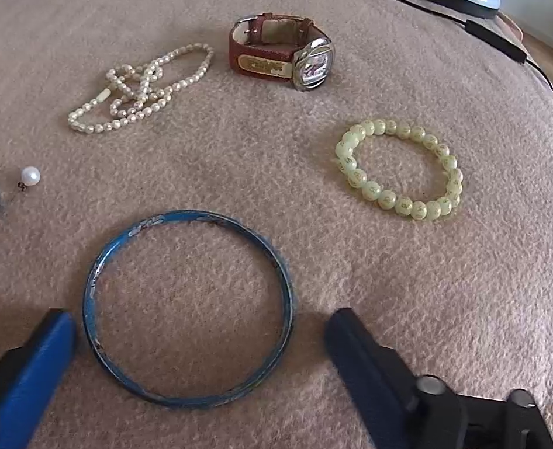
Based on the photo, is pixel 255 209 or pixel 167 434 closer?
pixel 167 434

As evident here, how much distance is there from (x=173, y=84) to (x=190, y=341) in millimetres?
123

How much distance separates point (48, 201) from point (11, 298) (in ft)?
0.143

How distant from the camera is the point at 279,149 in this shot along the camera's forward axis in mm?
154

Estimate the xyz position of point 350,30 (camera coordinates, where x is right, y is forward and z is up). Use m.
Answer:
(0.059, 0.228, 0.136)

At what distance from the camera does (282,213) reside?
5.38 inches

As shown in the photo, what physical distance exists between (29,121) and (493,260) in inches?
9.18

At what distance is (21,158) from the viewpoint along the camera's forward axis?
0.134 m

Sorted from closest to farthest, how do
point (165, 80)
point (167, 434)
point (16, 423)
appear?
1. point (16, 423)
2. point (167, 434)
3. point (165, 80)

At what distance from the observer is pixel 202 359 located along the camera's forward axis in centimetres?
10.5

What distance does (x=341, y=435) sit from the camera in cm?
9.9

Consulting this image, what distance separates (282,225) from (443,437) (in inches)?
3.67

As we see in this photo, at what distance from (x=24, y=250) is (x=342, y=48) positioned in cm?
21.1

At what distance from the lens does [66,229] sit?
119 millimetres

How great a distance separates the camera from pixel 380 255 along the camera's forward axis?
0.134 meters

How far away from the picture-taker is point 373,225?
14.0cm

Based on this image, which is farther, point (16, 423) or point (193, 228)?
point (193, 228)

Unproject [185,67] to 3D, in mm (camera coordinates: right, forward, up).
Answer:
(-47, 179, 86)

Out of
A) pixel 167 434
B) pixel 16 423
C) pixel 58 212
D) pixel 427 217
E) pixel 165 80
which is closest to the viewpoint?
pixel 16 423

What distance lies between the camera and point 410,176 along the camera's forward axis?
0.513ft

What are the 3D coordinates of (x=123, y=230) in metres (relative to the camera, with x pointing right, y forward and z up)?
(-0.056, 0.123, -0.002)

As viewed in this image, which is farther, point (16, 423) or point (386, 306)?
point (386, 306)

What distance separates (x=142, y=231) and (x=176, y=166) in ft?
0.108
